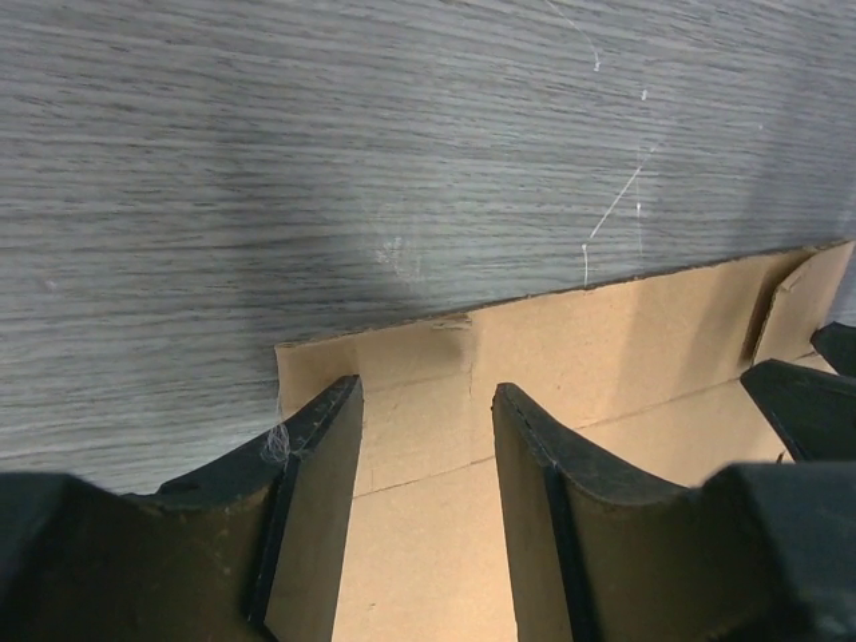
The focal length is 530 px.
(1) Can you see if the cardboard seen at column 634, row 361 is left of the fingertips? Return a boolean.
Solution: False
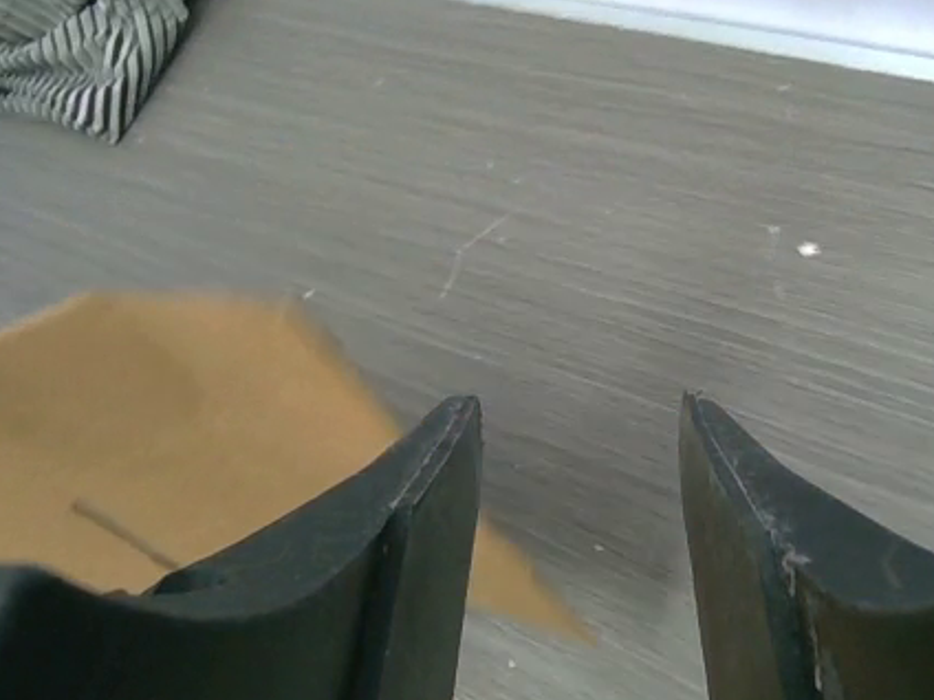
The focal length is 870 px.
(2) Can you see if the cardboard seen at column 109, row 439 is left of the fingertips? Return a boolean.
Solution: True
